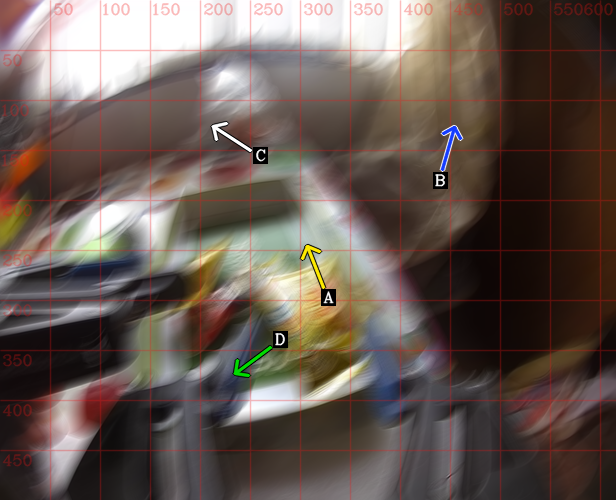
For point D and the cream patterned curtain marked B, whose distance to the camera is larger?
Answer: cream patterned curtain marked B
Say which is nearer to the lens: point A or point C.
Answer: point A
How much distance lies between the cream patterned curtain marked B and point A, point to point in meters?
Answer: 0.462
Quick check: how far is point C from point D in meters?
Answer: 0.512
